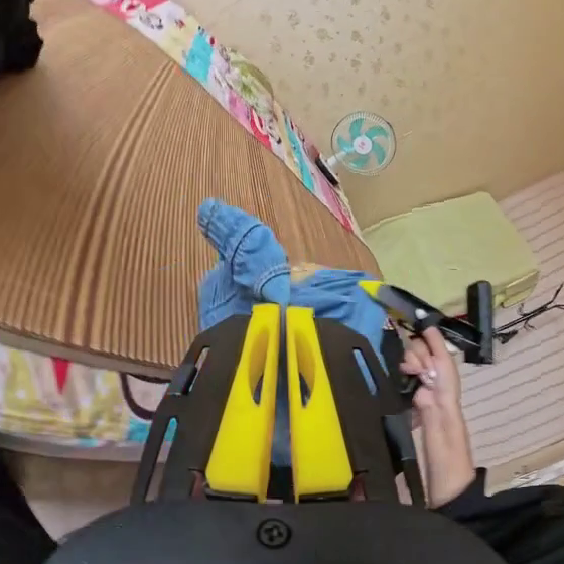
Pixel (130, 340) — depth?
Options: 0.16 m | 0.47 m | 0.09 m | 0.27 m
0.27 m

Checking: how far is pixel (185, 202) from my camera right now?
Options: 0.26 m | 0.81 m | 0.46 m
0.46 m

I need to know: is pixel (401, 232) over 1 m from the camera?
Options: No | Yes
Yes

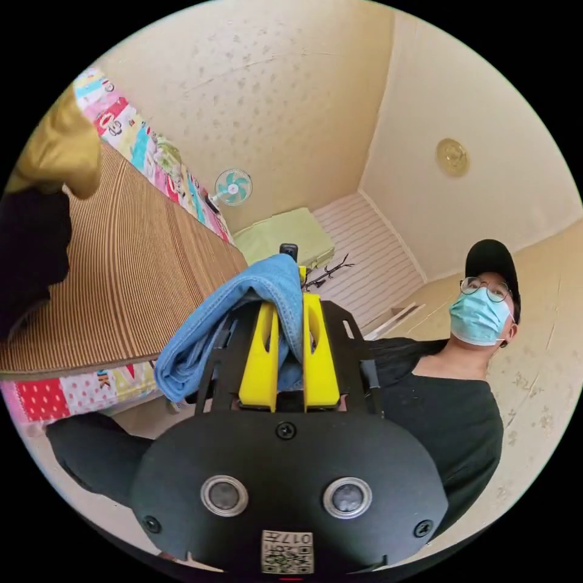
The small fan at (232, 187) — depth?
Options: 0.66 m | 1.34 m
1.34 m

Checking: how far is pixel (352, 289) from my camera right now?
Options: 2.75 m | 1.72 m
2.75 m

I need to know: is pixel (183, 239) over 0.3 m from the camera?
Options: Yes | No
Yes

